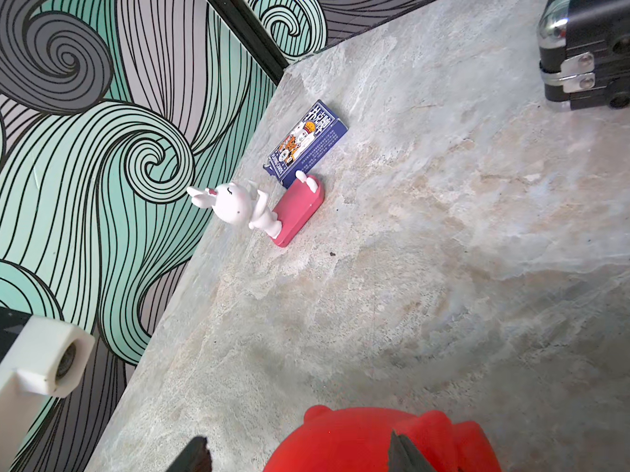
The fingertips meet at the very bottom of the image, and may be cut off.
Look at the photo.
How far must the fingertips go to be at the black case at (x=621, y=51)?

About 229 mm

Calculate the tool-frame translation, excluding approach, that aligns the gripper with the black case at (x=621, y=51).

Right by 160 mm / up by 111 mm

